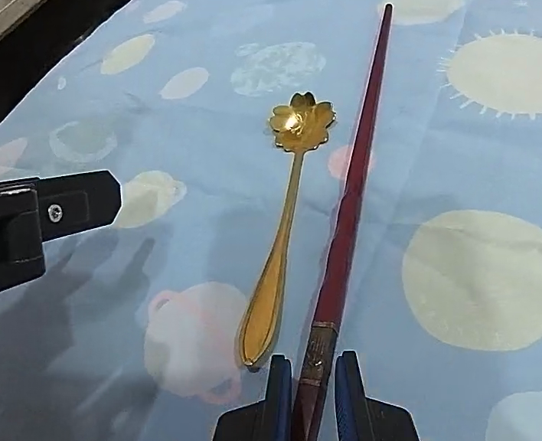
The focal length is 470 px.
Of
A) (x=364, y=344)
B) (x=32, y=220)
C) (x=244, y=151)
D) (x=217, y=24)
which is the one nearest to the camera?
(x=32, y=220)

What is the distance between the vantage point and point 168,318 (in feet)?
0.531

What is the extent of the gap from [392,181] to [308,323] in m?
0.062

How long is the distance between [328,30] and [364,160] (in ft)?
0.373

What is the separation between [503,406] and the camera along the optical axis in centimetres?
10.8

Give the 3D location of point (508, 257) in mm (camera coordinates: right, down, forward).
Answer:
(74, 11, 134)

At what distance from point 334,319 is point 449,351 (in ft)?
0.117

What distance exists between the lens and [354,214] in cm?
16.3

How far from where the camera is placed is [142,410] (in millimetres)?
142

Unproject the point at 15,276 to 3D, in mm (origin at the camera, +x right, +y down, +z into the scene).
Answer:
(-58, 11, 96)

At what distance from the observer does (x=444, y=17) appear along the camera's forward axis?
0.230 metres

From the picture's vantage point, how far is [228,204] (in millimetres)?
188

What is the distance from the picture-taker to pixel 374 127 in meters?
0.189

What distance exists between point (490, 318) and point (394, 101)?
0.108 m

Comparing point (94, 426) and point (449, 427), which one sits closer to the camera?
point (449, 427)

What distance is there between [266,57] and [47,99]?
18.2 cm

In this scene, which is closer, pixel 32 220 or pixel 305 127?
pixel 32 220

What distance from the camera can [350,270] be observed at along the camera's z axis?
0.492 feet

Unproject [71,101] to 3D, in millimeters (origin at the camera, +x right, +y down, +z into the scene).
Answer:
(-140, -84, 305)

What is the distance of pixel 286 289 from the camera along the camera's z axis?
0.154 m

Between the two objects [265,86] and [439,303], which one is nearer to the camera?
[439,303]

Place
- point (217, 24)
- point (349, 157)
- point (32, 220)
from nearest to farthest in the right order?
point (32, 220)
point (349, 157)
point (217, 24)

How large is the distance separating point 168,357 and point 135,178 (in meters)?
0.099
